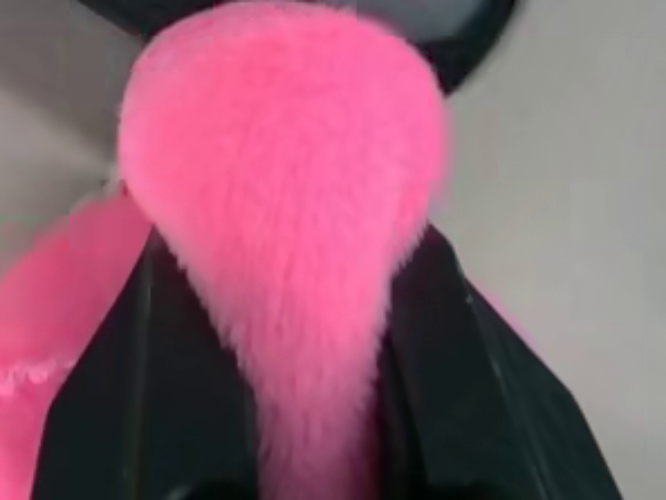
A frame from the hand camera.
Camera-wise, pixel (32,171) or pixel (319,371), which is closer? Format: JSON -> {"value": "pixel (319,371)"}
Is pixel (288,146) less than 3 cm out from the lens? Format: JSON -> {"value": false}
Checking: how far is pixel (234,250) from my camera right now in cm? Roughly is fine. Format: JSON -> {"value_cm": 7}
